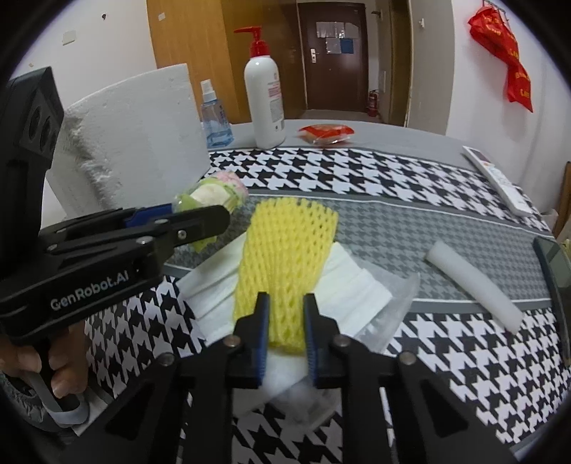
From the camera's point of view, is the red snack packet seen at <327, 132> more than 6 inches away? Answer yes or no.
yes

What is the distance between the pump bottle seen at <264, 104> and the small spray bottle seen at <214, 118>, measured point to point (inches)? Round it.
About 4 inches.

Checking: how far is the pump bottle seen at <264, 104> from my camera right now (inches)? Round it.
It's roughly 10 inches from the lens.

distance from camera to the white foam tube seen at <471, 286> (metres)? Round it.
That's 0.12 metres.

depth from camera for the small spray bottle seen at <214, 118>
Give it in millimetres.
319 millimetres from the camera.

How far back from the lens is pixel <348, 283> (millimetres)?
I'd estimate 132 millimetres.

